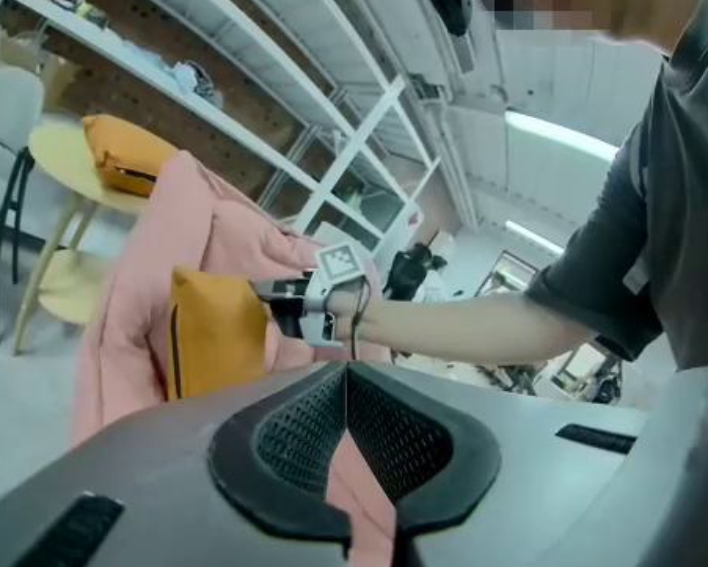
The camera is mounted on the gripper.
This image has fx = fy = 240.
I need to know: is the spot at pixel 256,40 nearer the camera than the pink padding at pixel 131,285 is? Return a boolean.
false
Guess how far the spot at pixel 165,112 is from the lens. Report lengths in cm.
100.4 cm
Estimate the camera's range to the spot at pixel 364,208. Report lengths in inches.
99.9 in
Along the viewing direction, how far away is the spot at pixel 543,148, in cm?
204.5 cm
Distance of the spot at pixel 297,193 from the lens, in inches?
79.3 in
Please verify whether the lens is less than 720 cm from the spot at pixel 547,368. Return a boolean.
true
